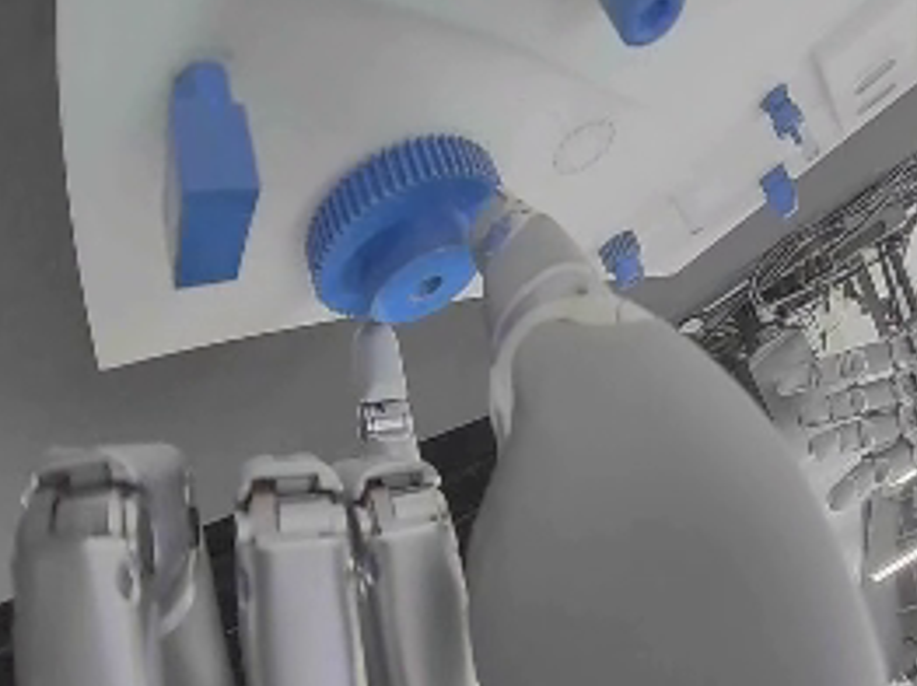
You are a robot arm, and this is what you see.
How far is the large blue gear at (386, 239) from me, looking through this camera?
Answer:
12.0 centimeters.
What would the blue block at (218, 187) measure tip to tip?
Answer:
3.2 centimeters.
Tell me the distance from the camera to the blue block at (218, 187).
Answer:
6.1 centimeters.
